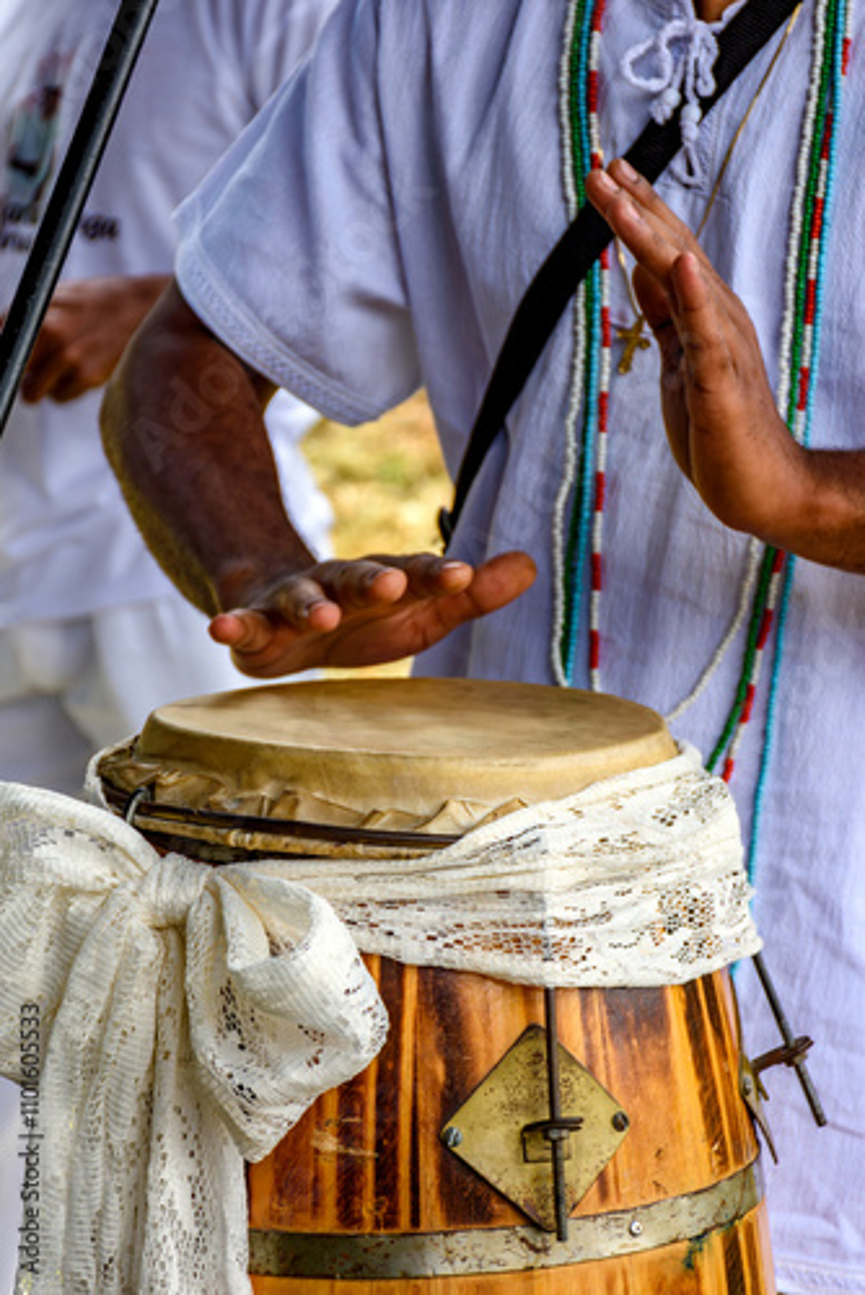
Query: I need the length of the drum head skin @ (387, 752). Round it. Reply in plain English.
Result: The longest side of the drum head skin @ (387, 752) is approximately 1 ft.
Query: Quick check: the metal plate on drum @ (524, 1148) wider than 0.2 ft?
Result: yes
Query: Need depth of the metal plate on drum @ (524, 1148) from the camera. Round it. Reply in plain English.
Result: Seen from the camera, the metal plate on drum @ (524, 1148) lies at a depth of 4 ft.
